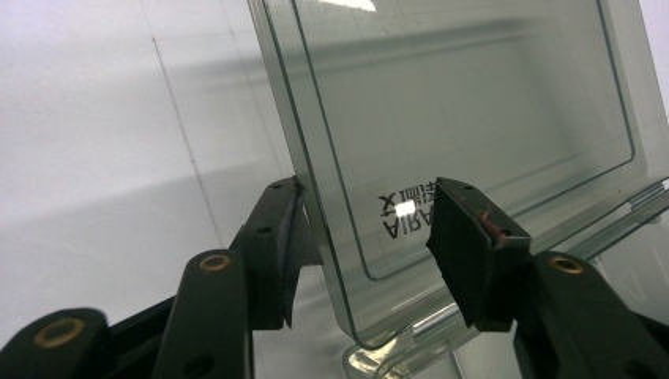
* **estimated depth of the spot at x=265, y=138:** 0.139 meters
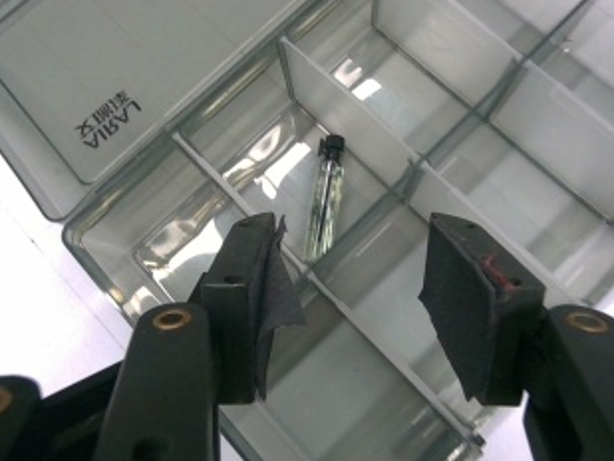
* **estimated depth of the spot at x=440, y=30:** 0.158 meters
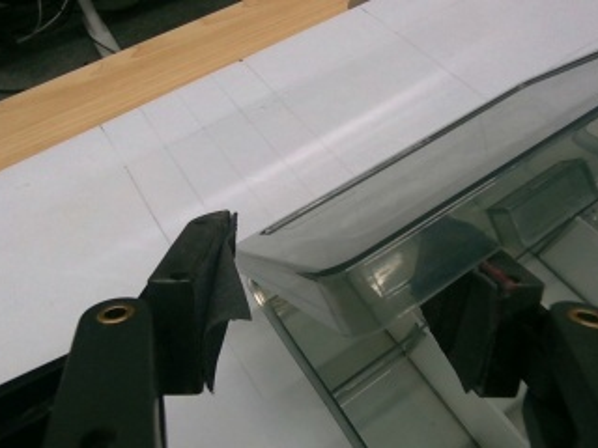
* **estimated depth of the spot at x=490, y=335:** 0.075 meters
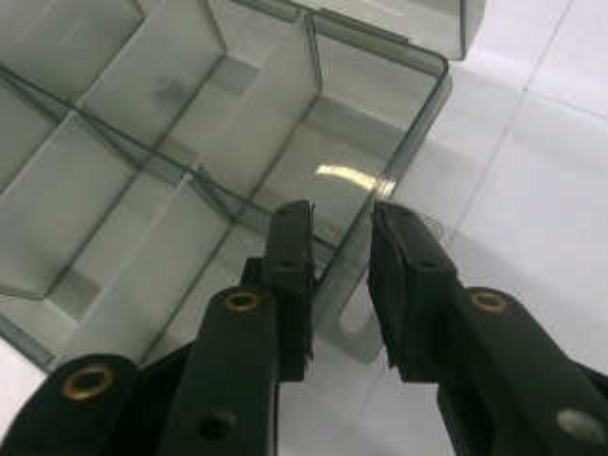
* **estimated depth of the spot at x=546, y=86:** 0.156 meters
